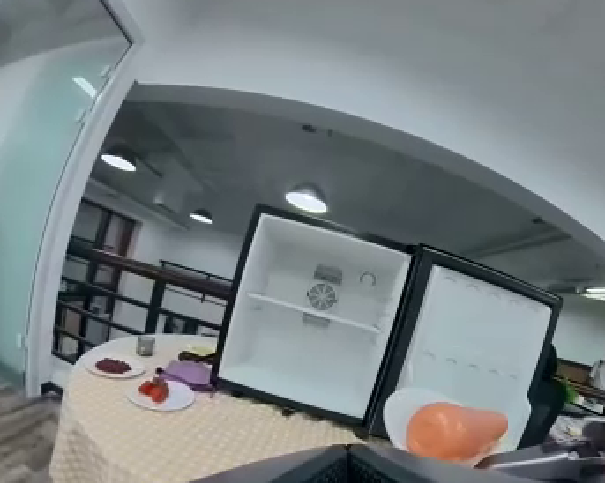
1. Depth estimate for the fridge at 316,332, please. I need it in millimeters. Number only.
745
2. Does the camera see pixel 408,341 at a greater distance than pixel 196,245?
no
3. So how much further back is pixel 500,184 than pixel 216,369, then (millimeters)? Number only.
880
4. I need to know if pixel 233,87 is closer than 800 millimeters to the camera.
no
5. The fridge at 316,332 and pixel 182,131: distance (millimeters)? Number only.
3827
6. How far away from the viewer does pixel 577,448 sit (millimeters)? Number only.
90
7. What is the distance between the camera and pixel 182,131 (millimeters)? Number only.
3668
8. If I drew a straight line from pixel 216,369 to pixel 577,448, how long would it be (millimeters)? Number only.
650
